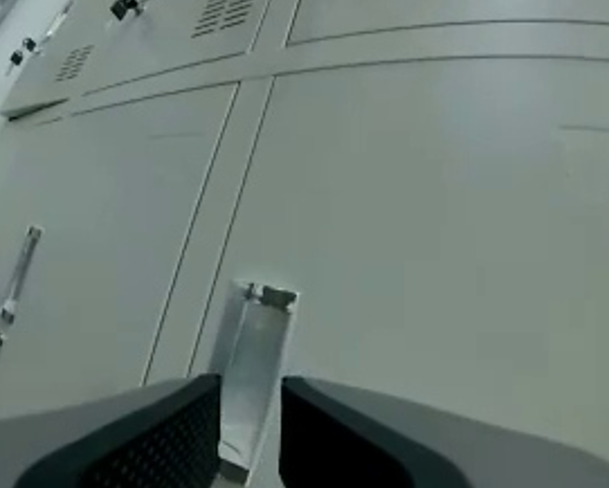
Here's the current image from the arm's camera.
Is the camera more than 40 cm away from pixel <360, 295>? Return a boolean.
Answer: false
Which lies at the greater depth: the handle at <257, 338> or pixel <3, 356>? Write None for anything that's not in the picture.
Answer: pixel <3, 356>
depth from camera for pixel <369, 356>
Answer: 15.3 cm
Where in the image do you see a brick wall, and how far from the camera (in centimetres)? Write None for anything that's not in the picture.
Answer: None
